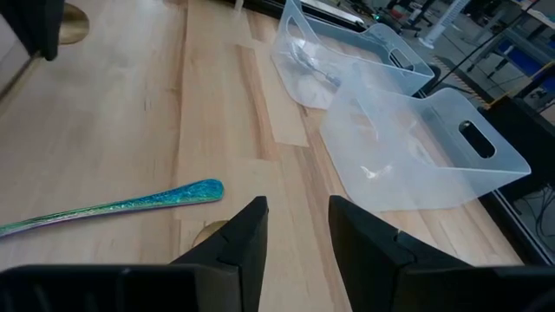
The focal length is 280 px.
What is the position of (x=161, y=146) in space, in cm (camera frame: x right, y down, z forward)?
(-9.5, -0.9, 23.3)

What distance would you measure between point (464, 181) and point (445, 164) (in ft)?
0.410

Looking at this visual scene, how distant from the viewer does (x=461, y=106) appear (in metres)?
0.359

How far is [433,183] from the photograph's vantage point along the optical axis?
25.7cm

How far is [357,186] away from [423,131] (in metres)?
0.197

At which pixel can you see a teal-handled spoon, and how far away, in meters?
(130, 204), 0.188 meters

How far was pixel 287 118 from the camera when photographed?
12.81 inches

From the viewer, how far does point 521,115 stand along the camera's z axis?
1833 millimetres

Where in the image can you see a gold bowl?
(211, 228)

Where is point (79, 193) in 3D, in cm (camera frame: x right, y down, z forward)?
(-13.0, 2.4, 18.4)

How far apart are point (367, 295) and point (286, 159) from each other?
211 mm

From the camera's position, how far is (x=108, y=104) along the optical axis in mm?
239

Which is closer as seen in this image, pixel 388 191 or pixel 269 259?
pixel 269 259

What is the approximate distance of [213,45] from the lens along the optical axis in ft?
1.194

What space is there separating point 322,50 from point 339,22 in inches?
12.49

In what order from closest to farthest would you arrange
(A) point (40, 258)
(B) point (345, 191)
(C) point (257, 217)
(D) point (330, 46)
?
(C) point (257, 217), (A) point (40, 258), (B) point (345, 191), (D) point (330, 46)

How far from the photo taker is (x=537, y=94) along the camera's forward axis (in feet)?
9.025

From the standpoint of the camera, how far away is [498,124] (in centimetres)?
194.6
